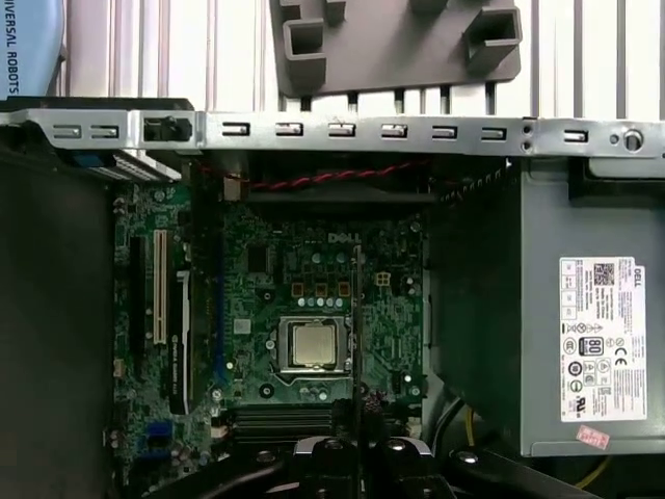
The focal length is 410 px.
**What is the position of the square processor socket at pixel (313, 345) expressed in the camera frame? Axes: x right, y down, z forward. Answer in cm.**
[-1.4, 7.1, 32.3]

